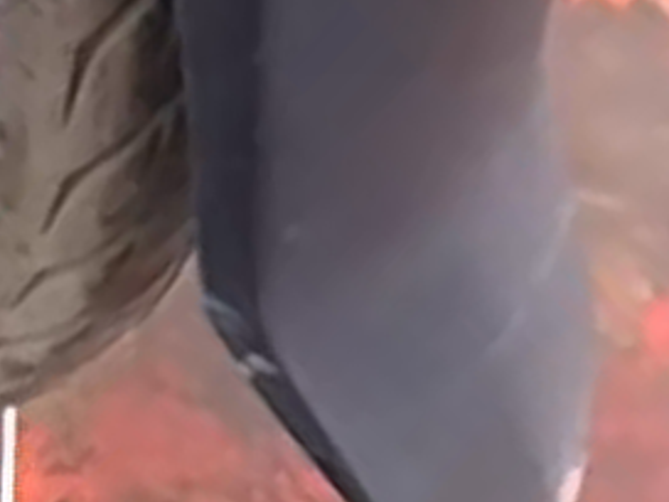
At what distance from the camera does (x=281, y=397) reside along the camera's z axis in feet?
1.04

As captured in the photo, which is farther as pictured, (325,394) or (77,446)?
(77,446)

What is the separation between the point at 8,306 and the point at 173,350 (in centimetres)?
19.5

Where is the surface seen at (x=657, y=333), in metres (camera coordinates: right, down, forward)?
(0.103, 0.026, 0.596)

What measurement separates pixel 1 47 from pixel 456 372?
0.10 meters

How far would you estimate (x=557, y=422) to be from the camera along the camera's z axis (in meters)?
0.35

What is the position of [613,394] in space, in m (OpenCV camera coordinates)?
(0.086, 0.045, 0.578)

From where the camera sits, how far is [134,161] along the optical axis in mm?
345

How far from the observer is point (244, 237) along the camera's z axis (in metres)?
0.29

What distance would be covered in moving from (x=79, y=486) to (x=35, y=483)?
1.3 cm

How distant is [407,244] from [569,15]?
393 mm

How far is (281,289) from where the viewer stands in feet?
0.98

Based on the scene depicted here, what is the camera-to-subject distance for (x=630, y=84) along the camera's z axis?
671 millimetres

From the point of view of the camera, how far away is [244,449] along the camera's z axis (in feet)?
1.84

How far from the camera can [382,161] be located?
296mm

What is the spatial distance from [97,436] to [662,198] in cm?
21.0

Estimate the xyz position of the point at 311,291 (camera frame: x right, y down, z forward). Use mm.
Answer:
(-4, 7, 302)

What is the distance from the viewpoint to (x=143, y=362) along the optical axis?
585mm

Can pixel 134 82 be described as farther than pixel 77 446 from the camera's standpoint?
No
